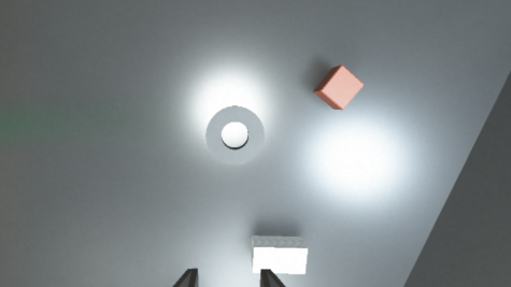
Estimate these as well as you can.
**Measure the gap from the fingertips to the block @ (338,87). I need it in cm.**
27.4 centimeters

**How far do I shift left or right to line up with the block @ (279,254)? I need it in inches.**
2.5 inches right

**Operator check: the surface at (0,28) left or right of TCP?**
left

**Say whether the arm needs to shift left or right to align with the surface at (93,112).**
left

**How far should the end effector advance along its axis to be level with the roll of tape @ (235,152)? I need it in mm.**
249 millimeters

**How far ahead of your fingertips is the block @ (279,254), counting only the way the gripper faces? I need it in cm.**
22.7 centimeters

